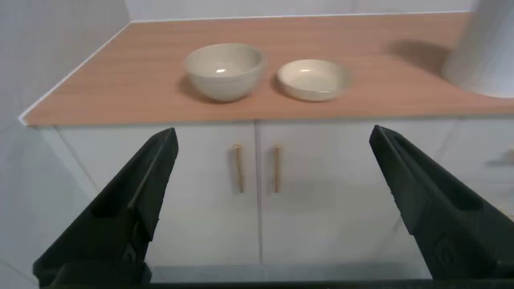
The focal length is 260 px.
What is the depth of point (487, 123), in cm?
51.3
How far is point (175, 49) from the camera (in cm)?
73.2
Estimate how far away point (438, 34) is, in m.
0.771
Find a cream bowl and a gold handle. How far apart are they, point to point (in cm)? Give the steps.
Cream bowl: pixel (226, 65), depth ~ 53.6 cm
Gold handle: pixel (238, 147), depth ~ 53.1 cm
Difference across the image ~ 17.1 cm
Depth difference = 53.6 - 53.1 = 0.5 cm
Straight-line distance = sqrt(difference across the image**2 + depth difference**2) = sqrt(17.1**2 + 0.5**2) = 17.1 cm
